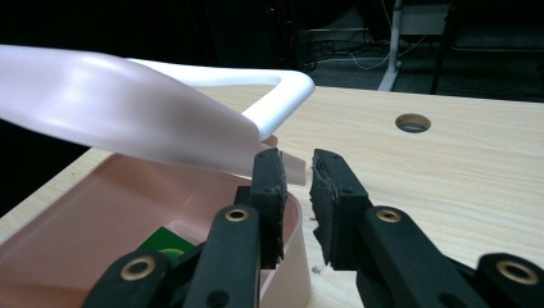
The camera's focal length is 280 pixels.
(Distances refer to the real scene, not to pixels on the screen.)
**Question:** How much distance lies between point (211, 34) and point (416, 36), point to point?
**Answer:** 122.3 cm

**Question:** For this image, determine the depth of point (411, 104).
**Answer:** 46.1 cm

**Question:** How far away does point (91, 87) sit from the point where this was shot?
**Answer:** 8.9 cm

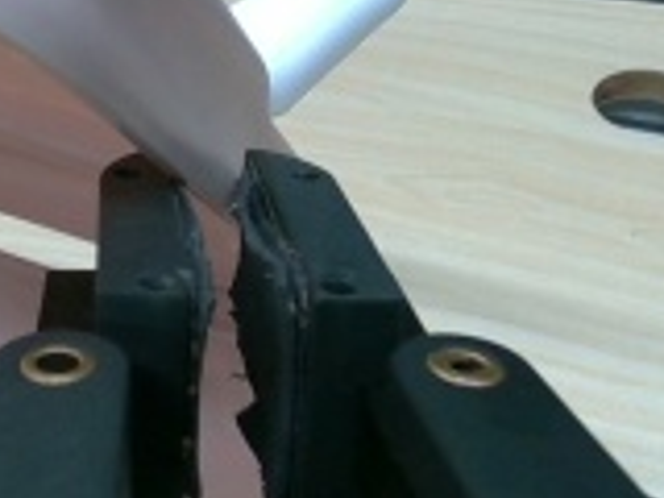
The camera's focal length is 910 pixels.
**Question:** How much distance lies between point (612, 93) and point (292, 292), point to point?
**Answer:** 42.5 cm

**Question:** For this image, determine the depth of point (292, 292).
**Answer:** 7.8 cm

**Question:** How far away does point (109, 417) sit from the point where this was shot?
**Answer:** 6.2 cm

